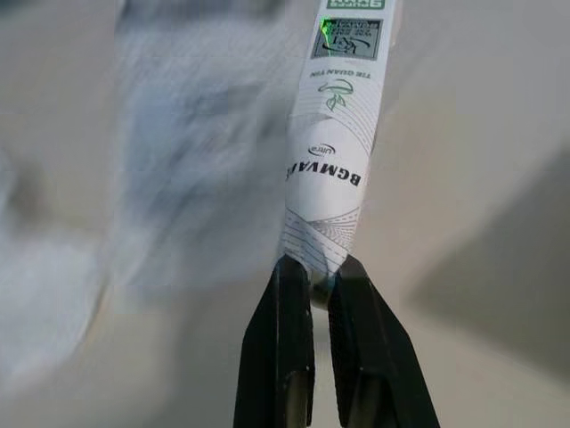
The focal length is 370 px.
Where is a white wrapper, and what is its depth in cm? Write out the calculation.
Location: (335, 113)
Opposite edges: (290, 125), (373, 140)
Apparent size = sqrt((373 - 290)^2 + (140 - 125)^2) = 84 px
Real size ≈ 2.6 cm
Distance from the camera = focal length * real size / apparent size = 370 * 2.6 / 84 = 11.5 cm
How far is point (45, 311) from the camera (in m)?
0.23
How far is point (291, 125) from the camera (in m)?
0.12
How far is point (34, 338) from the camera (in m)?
0.22
